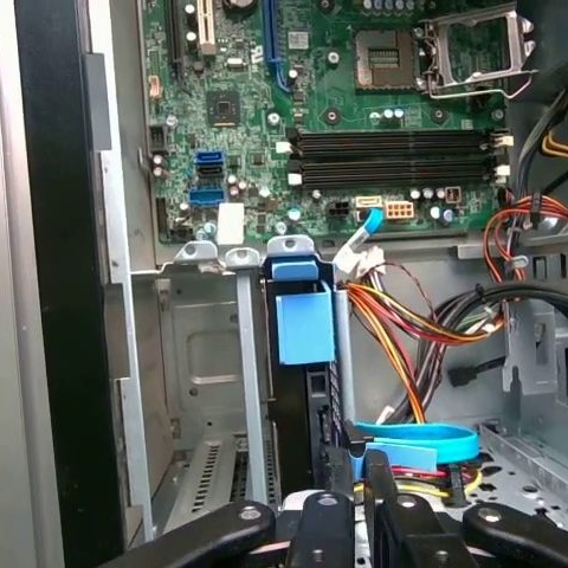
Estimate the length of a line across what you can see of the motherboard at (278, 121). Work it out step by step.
True size ≈ 24.1 cm
Opposite edges: (149, 121), (504, 121)
Size in the image = 504 − 149 = 355 px
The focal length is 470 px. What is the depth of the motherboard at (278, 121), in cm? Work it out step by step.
Depth = focal length × true size / size in the image = 470 × 24.1 / 355 = 31.9 cm
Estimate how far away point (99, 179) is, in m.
0.153
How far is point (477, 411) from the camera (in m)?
0.351
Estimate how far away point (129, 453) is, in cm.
15.7
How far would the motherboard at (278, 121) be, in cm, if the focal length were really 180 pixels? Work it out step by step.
Depth = focal length × true size / size in the image = 180 × 24.1 / 355 = 12.2 cm
